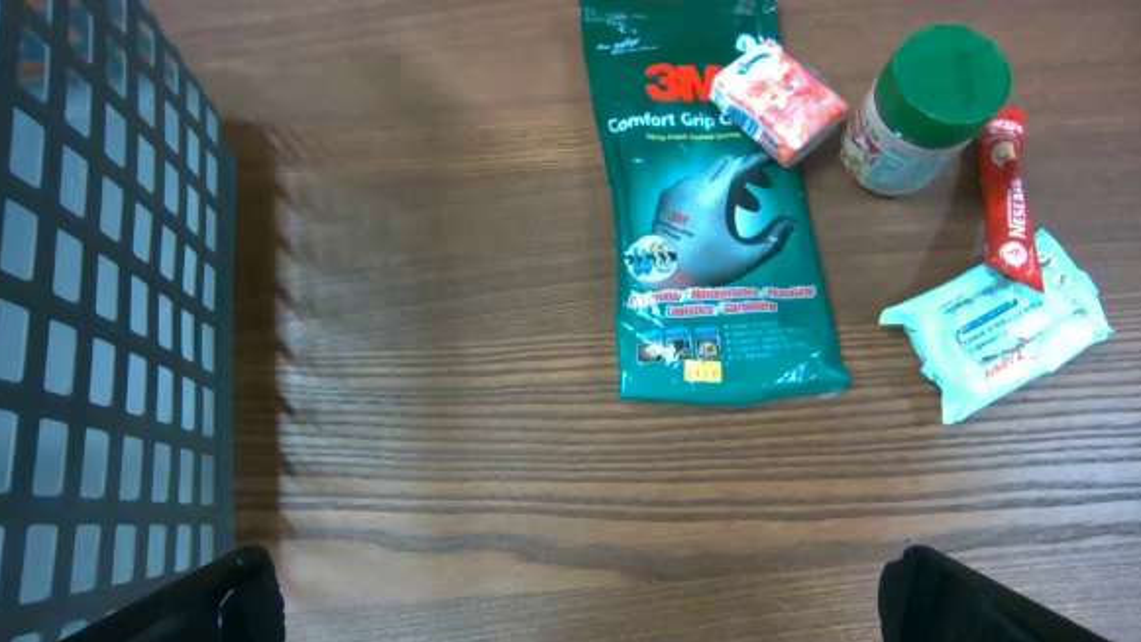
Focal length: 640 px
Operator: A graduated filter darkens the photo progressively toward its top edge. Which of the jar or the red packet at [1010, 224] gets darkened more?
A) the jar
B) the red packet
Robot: A)
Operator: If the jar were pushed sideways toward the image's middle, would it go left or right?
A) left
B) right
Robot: A)
